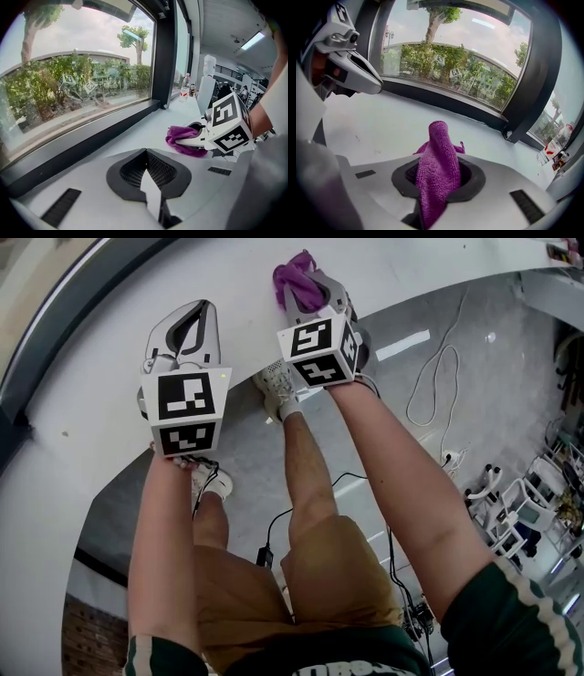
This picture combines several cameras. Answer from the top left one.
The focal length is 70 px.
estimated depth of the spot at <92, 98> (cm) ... 20
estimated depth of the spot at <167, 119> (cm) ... 34
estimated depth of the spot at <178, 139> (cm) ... 18
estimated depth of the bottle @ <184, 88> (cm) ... 62
